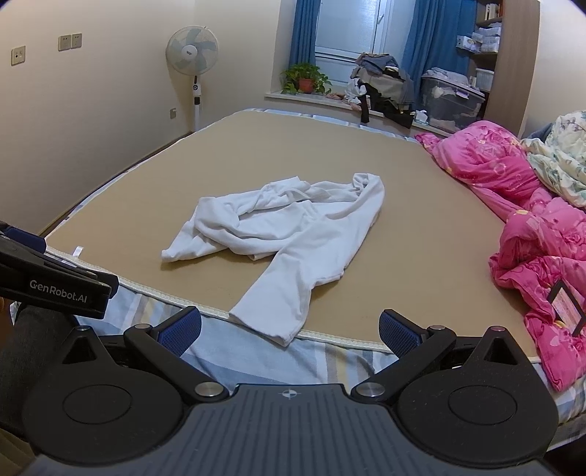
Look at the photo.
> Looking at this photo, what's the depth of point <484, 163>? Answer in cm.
Close to 95.2cm.
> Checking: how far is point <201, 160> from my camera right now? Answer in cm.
That's 88.2cm.
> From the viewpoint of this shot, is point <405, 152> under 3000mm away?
Yes.
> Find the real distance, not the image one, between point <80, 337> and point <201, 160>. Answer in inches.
About 35.7in, straight-line.
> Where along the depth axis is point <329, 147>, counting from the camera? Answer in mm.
1142mm or so.
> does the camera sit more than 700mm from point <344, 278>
No.
